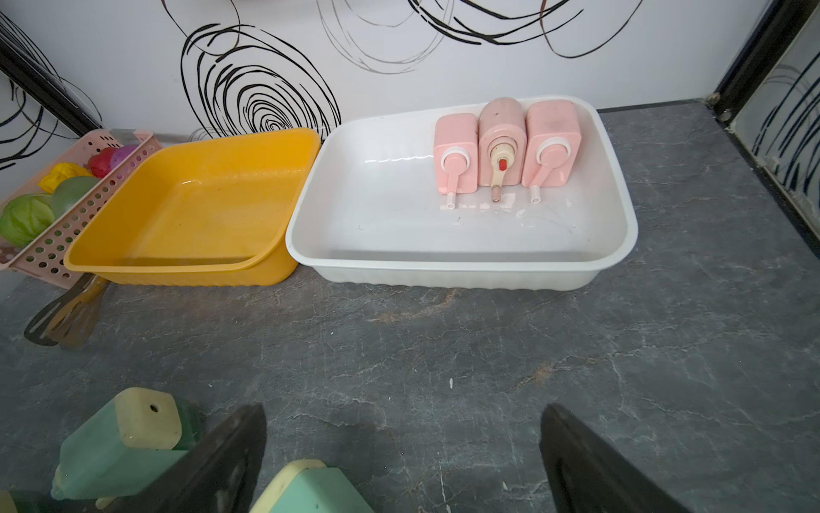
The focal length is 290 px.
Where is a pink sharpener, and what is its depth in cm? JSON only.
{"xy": [553, 131], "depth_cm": 31.6}
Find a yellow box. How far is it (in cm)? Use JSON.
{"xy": [192, 225], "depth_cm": 49.1}
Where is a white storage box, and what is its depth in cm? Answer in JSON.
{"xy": [374, 228], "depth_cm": 40.1}
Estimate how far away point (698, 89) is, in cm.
42.8
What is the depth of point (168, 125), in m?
0.63
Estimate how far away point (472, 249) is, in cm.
35.0
